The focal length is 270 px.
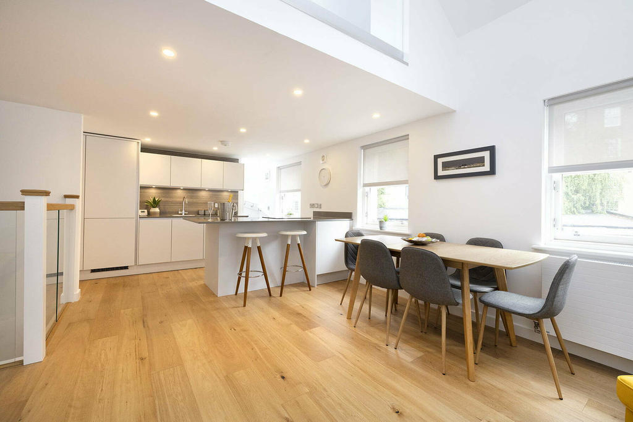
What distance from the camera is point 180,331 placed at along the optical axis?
8.14 ft

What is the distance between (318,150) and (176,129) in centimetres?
253

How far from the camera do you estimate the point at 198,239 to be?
5102 mm

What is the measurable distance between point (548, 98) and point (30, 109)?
17.9 feet

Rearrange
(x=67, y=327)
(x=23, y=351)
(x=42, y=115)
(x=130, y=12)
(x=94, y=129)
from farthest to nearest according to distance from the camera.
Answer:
1. (x=94, y=129)
2. (x=42, y=115)
3. (x=67, y=327)
4. (x=23, y=351)
5. (x=130, y=12)

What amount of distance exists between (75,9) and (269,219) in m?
2.75

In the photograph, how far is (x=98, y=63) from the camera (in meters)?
2.17

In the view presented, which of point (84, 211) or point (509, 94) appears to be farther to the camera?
point (84, 211)

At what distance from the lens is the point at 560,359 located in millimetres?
2146

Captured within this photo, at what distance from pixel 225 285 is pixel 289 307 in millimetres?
976

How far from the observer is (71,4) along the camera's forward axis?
5.13 feet

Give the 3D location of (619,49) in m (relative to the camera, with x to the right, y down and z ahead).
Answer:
(2.33, -1.24, 2.06)

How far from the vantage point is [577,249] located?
2.25 m

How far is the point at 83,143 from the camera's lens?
4.08 m

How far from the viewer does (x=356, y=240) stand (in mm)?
2896

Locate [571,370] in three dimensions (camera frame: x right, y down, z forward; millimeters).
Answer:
(1845, 1156, 1940)

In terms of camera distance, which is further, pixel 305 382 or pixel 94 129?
pixel 94 129

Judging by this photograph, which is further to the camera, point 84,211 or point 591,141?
point 84,211

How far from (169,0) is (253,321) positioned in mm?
2623

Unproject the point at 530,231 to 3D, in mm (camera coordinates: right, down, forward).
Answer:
(2005, 189, 2518)

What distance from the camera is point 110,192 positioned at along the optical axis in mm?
4273

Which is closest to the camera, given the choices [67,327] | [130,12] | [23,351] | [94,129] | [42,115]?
[130,12]

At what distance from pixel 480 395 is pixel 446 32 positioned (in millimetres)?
3506
